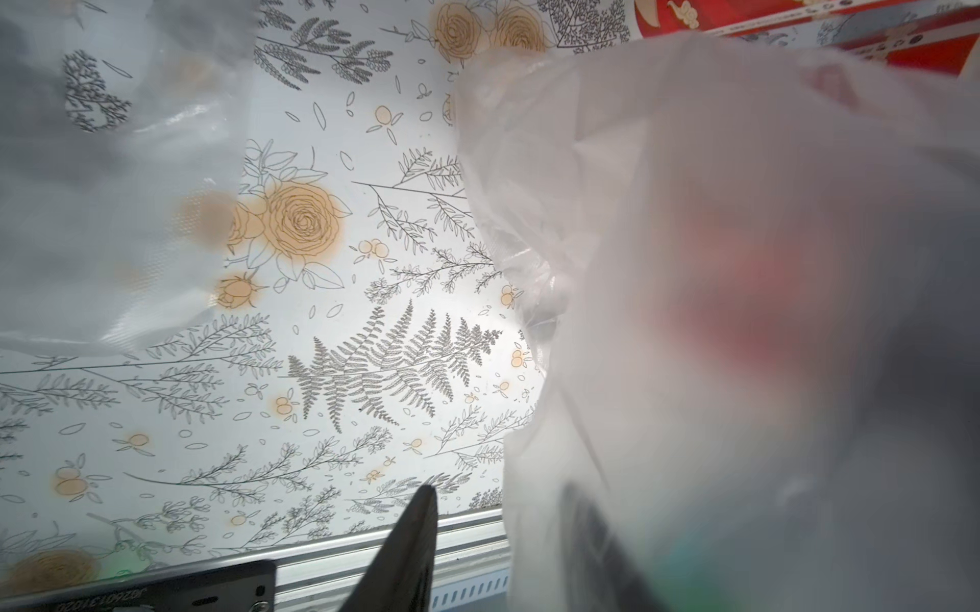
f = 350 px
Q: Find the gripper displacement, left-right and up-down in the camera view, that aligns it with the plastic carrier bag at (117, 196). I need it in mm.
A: Left 190 millimetres, then up 55 millimetres
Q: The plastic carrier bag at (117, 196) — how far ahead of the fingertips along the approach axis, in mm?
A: Around 115 millimetres
